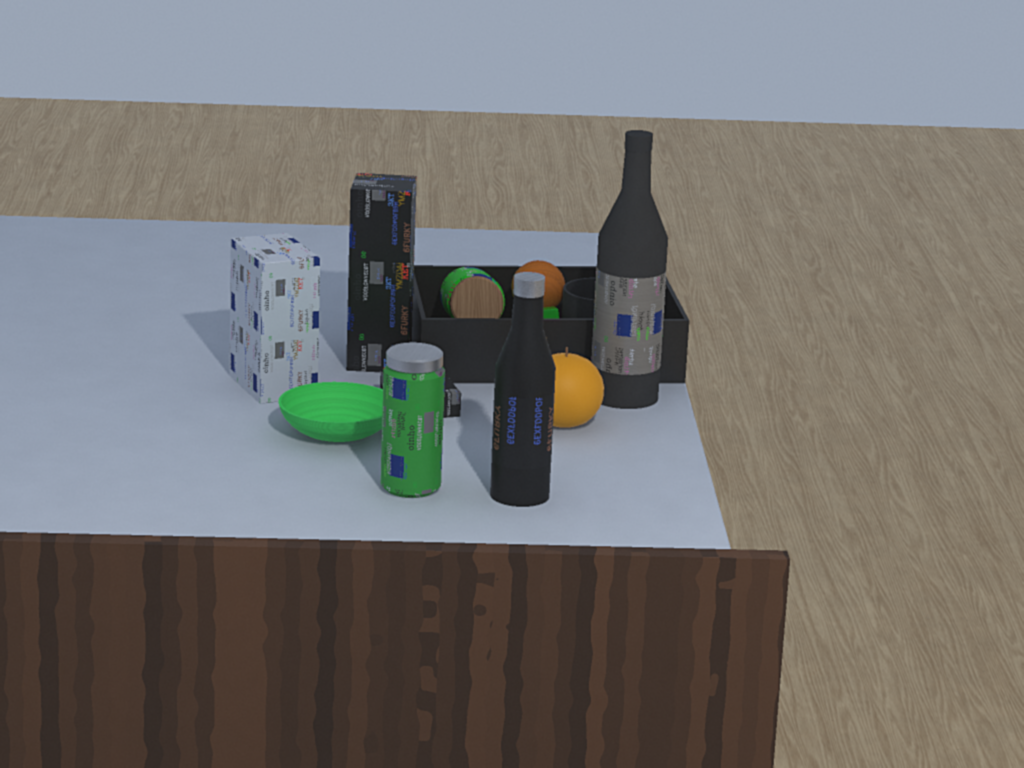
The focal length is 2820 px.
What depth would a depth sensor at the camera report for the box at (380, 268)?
~3.12 metres

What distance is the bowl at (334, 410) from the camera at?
~3.02 metres

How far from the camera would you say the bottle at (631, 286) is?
~3.04 metres

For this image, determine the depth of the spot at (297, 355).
~3.05 metres

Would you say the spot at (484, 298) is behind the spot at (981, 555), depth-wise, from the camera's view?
No

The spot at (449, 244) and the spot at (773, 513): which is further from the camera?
The spot at (773, 513)

